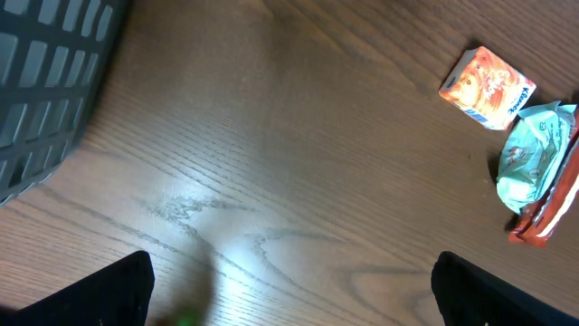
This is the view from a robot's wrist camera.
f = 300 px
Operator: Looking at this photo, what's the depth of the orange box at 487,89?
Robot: 11.1 in
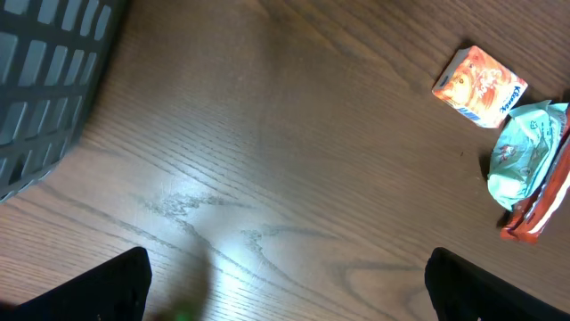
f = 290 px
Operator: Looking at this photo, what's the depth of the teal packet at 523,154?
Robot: 12.0 in
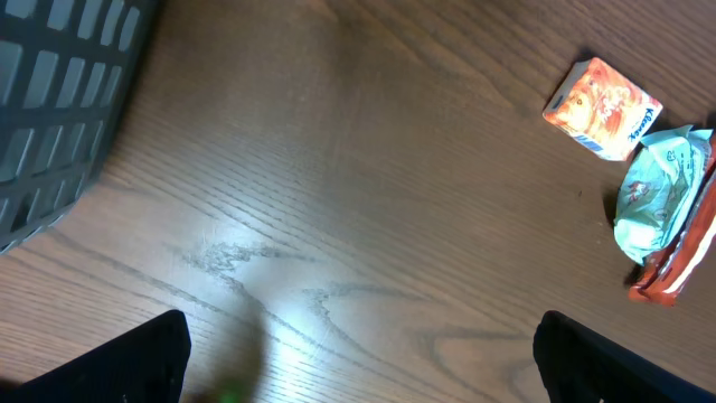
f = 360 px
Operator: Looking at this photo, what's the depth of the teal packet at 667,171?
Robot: 11.7 in
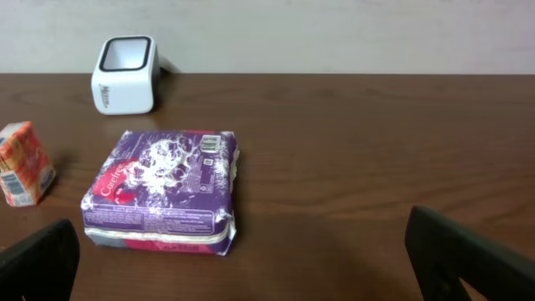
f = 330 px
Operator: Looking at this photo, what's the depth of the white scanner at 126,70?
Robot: 18.3 in
